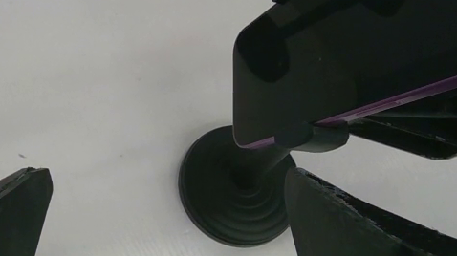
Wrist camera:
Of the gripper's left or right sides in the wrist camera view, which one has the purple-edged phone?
right
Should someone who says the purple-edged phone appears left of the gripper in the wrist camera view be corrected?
yes
